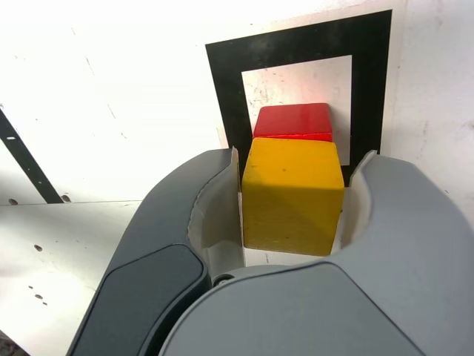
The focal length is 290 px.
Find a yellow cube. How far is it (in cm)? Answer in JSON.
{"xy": [292, 193], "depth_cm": 11.4}
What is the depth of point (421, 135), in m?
0.172
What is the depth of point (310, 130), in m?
0.145
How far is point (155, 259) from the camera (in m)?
0.072
